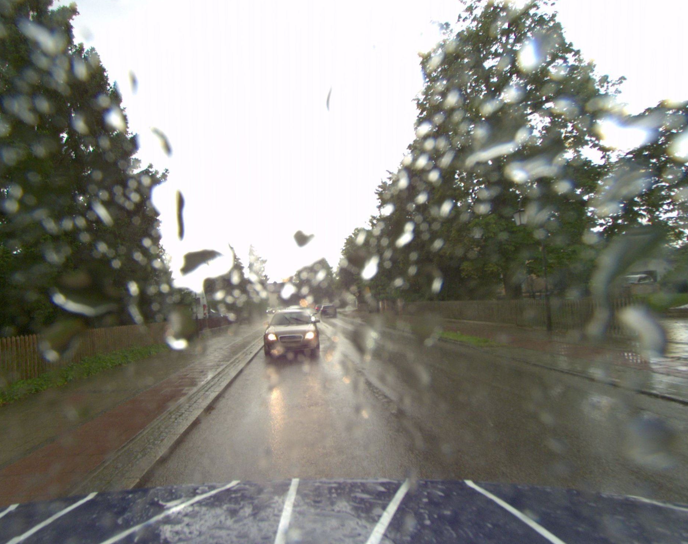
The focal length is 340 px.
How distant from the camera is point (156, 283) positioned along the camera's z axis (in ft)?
42.6

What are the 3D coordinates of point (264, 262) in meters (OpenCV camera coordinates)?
(-12.27, -1.35, 49.95)

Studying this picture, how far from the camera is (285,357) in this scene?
9.51 m

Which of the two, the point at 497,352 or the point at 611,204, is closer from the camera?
the point at 497,352

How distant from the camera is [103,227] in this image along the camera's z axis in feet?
26.9

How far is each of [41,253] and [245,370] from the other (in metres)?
5.15

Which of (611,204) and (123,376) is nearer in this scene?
(123,376)

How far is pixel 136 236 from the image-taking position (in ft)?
27.5

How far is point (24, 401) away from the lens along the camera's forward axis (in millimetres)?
4966

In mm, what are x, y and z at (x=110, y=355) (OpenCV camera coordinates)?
(-6255, 2191, 8007)

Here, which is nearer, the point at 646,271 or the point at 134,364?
the point at 134,364

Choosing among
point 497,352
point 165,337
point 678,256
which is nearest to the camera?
point 497,352

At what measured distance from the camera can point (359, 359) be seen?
9.92 m

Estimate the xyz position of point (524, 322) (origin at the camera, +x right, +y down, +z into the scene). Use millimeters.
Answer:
(6730, 2018, 13901)

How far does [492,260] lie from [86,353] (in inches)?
661

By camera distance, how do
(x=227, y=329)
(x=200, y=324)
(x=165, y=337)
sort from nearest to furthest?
(x=165, y=337) → (x=200, y=324) → (x=227, y=329)

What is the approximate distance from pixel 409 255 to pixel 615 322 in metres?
12.4

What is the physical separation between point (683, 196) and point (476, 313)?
8146 mm

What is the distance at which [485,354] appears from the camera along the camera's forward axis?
9.97 m

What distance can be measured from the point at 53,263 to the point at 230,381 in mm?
4629

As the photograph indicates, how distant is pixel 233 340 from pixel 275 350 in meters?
7.57

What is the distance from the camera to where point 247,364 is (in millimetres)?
8811

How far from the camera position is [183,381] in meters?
6.69
